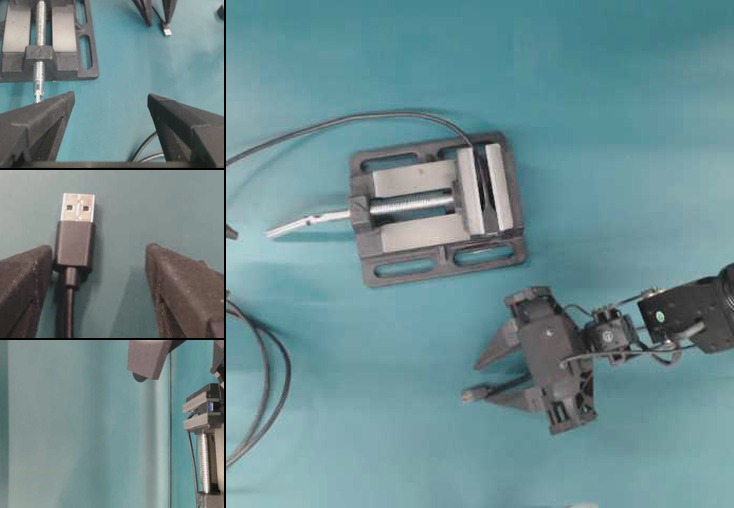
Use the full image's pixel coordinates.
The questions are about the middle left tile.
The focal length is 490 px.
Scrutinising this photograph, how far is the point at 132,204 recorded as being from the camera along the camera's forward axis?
166 millimetres

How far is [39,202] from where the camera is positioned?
0.160 m

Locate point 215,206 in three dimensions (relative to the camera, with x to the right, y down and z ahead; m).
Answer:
(0.036, -0.016, 0.169)

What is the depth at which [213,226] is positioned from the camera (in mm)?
165

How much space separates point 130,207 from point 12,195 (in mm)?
39

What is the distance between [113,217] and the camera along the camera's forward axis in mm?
162

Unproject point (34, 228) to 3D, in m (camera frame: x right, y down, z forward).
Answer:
(-0.025, -0.008, 0.156)

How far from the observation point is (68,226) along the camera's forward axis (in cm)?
16.3

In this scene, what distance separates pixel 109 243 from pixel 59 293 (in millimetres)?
25

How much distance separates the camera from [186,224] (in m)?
0.166

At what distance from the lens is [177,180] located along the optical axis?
171 mm

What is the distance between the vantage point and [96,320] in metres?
0.151

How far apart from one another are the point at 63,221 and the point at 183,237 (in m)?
0.041

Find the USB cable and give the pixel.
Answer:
(70, 321)

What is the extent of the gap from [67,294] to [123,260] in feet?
0.072
